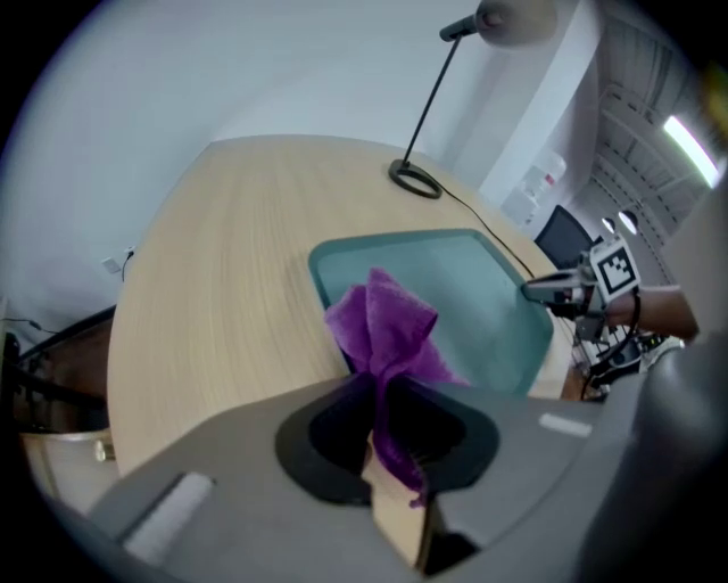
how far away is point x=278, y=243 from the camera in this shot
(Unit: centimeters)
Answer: 17.1 centimeters, roughly.
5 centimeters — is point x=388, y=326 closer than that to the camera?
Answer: no
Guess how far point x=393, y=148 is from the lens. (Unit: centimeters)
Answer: About 62.9 centimeters.
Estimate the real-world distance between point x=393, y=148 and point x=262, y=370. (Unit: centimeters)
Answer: Roughly 87.7 centimeters in a straight line.
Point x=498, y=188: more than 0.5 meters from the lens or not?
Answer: yes
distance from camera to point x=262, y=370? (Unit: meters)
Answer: About 0.102 meters from the camera.
